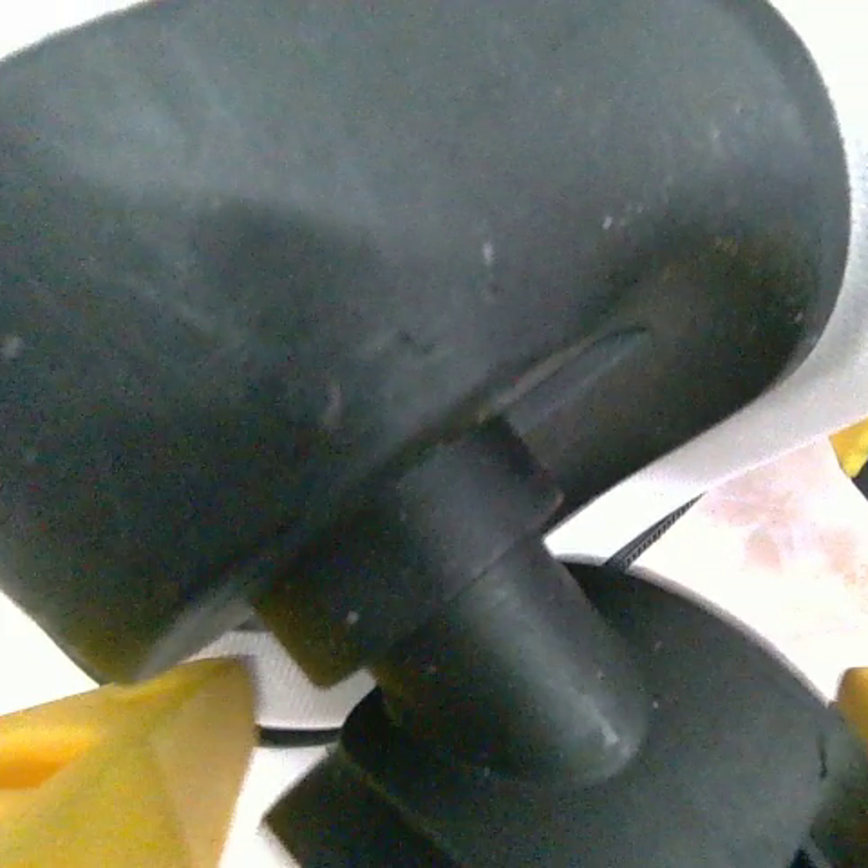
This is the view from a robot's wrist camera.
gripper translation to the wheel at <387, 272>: left 0.5 inches, up 2.4 inches and back 0.6 inches
